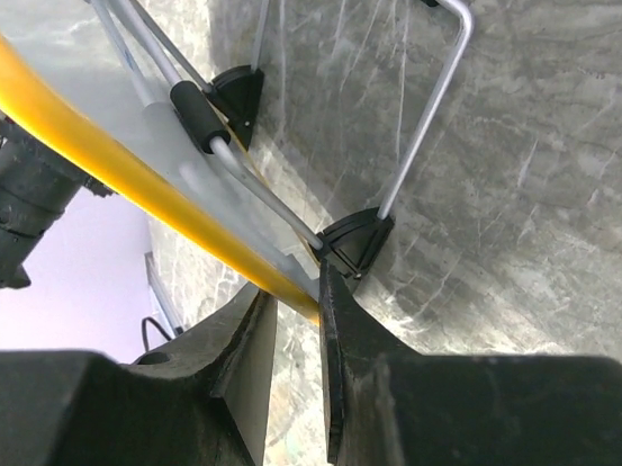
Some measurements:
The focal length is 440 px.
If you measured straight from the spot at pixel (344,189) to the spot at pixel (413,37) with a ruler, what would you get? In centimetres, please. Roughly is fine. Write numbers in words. nine centimetres
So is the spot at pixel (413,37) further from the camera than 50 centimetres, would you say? no
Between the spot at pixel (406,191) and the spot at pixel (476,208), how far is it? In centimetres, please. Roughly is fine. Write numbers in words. four centimetres
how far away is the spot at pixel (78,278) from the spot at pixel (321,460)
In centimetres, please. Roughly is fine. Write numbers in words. sixty-six centimetres
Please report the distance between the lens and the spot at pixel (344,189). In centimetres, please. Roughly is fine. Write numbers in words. twenty-five centimetres
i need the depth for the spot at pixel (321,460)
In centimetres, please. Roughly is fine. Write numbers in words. thirty-seven centimetres
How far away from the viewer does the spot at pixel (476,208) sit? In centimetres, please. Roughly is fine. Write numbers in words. eighteen centimetres
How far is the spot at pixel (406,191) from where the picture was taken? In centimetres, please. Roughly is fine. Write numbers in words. twenty-one centimetres
